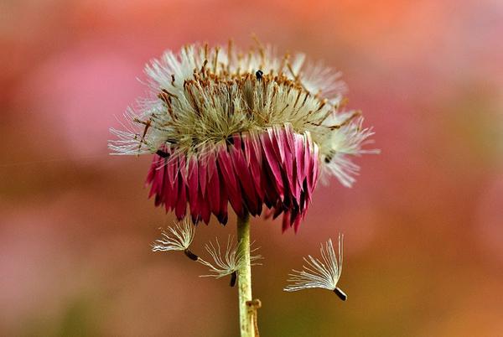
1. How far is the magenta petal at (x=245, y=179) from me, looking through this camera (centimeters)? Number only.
14.6
